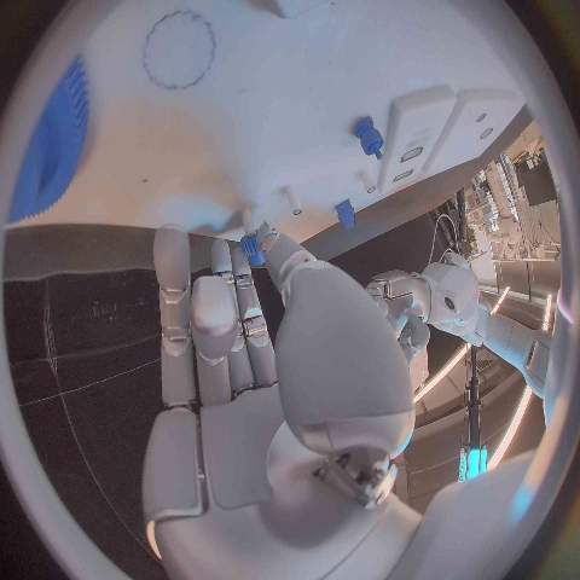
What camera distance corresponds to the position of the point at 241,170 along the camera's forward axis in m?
0.088

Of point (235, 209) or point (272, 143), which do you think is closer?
point (272, 143)

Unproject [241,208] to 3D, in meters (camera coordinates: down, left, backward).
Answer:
(-0.054, 0.035, -0.125)

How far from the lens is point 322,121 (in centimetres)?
7.1

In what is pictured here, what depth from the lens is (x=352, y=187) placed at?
15.5 cm

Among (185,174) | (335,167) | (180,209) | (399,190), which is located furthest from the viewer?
(399,190)

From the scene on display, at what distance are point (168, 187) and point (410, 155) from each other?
0.617 feet

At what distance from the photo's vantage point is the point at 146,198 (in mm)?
68

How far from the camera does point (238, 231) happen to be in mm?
160

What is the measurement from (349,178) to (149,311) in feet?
2.141

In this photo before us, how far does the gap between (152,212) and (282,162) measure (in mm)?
88

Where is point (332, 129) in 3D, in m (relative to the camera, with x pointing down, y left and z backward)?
(-0.078, -0.030, -0.078)

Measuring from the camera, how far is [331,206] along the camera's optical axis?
18.5cm

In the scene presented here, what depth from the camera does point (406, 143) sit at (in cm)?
8.6

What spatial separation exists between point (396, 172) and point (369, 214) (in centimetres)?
15.0

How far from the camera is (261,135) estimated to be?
70 mm

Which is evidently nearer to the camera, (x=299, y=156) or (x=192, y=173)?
(x=192, y=173)
